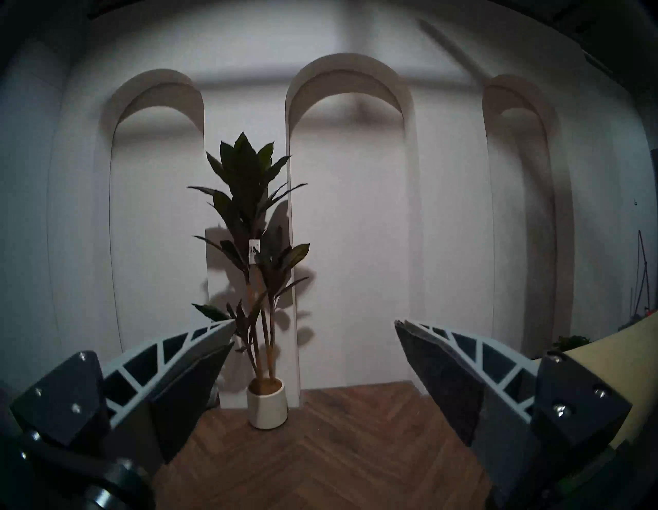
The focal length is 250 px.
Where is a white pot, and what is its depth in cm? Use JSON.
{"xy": [266, 409], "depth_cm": 125.6}
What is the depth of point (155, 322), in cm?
158.6
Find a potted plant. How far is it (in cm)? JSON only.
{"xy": [247, 170], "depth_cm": 112.3}
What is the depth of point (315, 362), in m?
1.677
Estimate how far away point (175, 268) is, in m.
1.579
